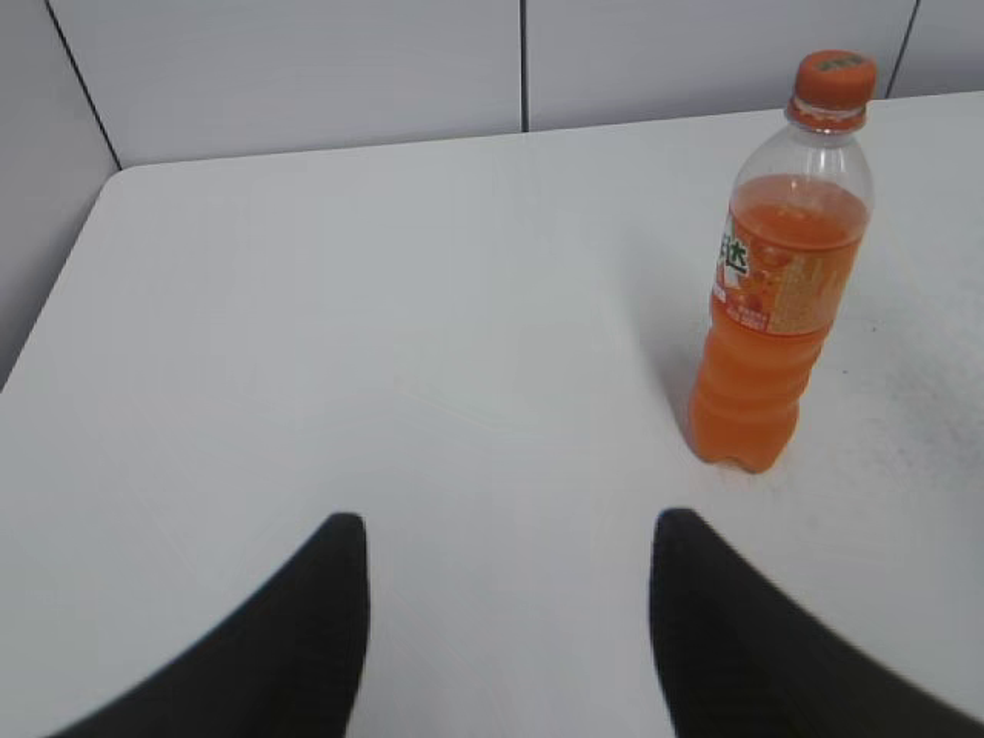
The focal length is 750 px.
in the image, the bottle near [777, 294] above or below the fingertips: above
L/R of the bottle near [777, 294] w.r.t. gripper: right
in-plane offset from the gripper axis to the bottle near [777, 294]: 13 centimeters right and 3 centimeters down
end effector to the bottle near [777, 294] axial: 23 centimeters
